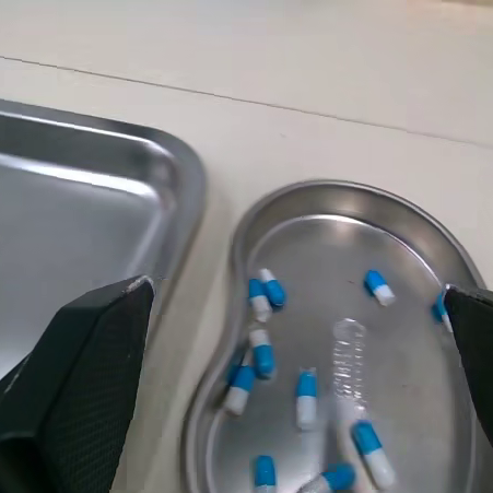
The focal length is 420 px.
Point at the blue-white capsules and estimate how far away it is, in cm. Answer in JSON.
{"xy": [305, 397], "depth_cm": 16.8}
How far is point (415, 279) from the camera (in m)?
0.213
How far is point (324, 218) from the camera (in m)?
0.223
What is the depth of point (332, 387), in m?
0.176
